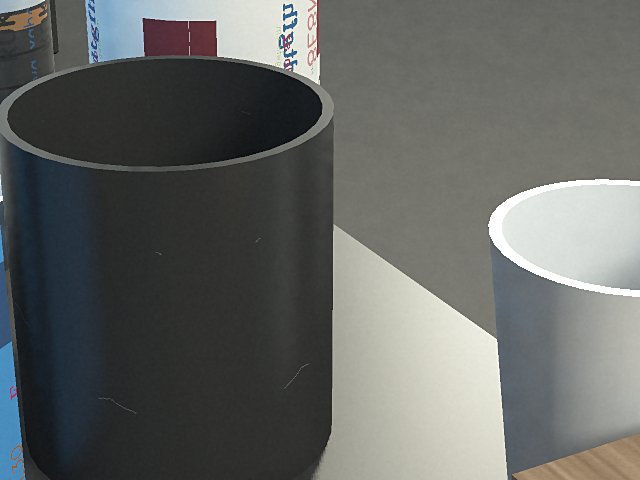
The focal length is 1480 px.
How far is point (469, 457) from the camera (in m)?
0.410
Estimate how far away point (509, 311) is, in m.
0.342
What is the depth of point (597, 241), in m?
0.378
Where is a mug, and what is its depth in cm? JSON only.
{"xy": [171, 268], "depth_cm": 35.6}
